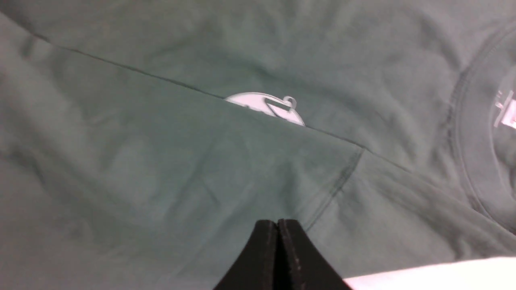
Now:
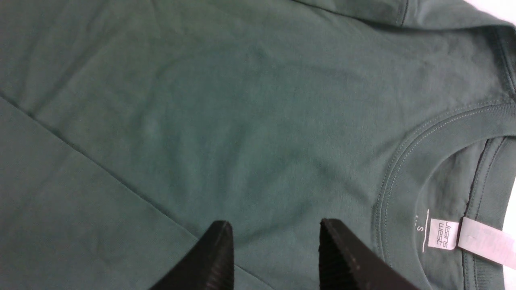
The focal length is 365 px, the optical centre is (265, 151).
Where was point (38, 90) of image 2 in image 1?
out of view
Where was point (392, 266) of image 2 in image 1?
[464, 128]
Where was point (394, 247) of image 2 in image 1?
[471, 112]
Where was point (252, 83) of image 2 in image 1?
out of view
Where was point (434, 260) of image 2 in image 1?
[503, 135]
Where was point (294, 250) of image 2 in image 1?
[376, 90]
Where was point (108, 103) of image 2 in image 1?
out of view
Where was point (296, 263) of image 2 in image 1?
[375, 102]
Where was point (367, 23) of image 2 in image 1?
out of view
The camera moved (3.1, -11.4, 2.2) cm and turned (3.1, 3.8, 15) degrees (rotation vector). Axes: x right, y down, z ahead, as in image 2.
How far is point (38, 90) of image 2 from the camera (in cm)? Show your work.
In image 1: out of view, so can't triangulate
Depth by eye: about 25.0 cm
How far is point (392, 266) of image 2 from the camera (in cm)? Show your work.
In image 1: (464, 128)
Lens distortion: small
Without the rotation = (464, 128) rotated by (-3.1, -3.8, -15) degrees = (423, 102)
Shift in y = 102 - 266 = -164 px
Pixels from centre = 102 - 151 = -49 px
Depth = (focal length * move down - pixels from centre * move ahead) / shift = (365 * (-11.4) - (-49) * 2.2) / (-164) = (-4161 - (-107.8)) / (-164) = -4053.2 / (-164) = 24.7 cm
